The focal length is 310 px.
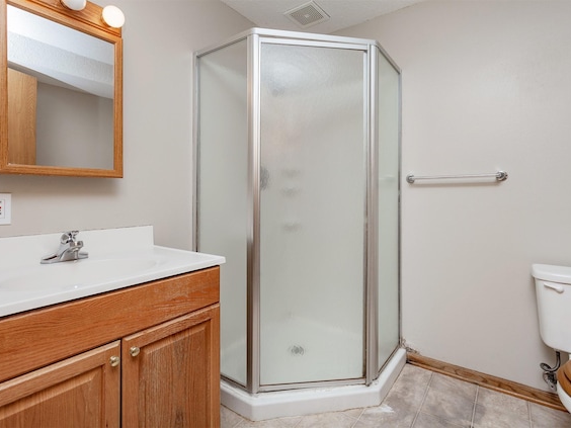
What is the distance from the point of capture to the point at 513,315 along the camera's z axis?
64.2 inches

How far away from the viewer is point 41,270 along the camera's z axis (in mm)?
1142

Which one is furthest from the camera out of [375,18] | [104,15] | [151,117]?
[375,18]

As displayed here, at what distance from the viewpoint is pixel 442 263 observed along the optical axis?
185 cm

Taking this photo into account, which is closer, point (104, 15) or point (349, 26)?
point (104, 15)

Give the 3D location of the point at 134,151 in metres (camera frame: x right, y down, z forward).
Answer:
(-0.72, -0.30, 1.55)

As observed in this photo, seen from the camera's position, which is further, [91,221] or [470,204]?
[470,204]

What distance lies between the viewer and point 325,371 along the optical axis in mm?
1634

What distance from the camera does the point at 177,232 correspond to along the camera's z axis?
1.76 meters

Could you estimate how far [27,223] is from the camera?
125 cm

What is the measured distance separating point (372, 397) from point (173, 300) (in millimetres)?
1125

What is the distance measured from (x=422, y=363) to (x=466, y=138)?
1381 mm

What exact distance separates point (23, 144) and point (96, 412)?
96 cm

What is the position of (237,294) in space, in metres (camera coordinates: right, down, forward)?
(-0.25, 0.42, 1.66)

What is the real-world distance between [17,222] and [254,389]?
47.9 inches

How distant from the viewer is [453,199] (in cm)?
179

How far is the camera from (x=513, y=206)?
5.28 feet

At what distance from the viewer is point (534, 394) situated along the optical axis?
156 centimetres

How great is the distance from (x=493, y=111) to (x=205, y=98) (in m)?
1.59

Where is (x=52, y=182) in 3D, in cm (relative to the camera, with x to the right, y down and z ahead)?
(-93, -13, 131)

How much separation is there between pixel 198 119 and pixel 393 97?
1.16m

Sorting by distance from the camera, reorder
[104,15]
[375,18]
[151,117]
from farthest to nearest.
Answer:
[375,18], [151,117], [104,15]

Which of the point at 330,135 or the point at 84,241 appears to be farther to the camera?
the point at 330,135
